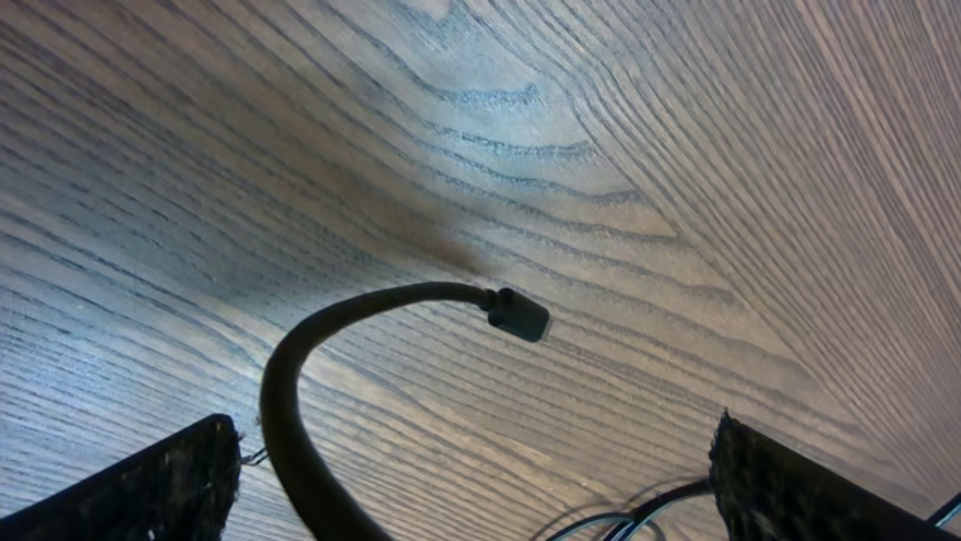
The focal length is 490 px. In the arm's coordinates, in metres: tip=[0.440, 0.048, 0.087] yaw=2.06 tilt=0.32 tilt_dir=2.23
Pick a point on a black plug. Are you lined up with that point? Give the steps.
Black plug: at (518, 316)
Going straight down, the gripper lands at: (398, 266)
Offset right in the image ≈ 0.046 m
Offset up in the image ≈ -0.026 m
Image right, in the arm's axes = (cos(yaw), sin(yaw)) = (cos(2.06), sin(2.06)) = (-0.470, 0.883)
Image up, in the arm's axes = (-sin(yaw), cos(yaw)) = (-0.883, -0.470)
Move = offset right * image right + offset up * image up = 0.046 * (-0.470, 0.883) + (-0.026) * (-0.883, -0.470) = (0.001, 0.053) m
Goal = tip + move = (0.440, 0.048) + (0.001, 0.053) = (0.441, 0.101) m
Distance to move = sqrt(0.001^2 + 0.053^2) = 0.053 m
Lined up (within 0.02 m)? 0.053 >= 0.02, so no
